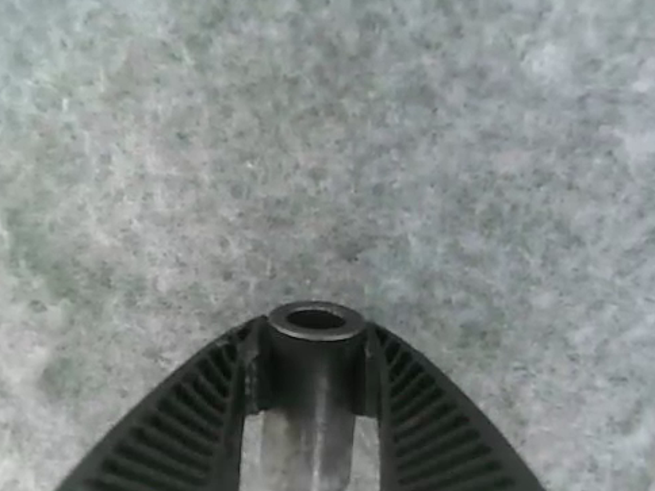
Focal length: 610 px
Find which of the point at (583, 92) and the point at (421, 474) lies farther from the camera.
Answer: The point at (583, 92).
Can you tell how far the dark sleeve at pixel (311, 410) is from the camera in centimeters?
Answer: 11.3 cm.
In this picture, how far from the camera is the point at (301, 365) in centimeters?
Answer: 11.1 cm.
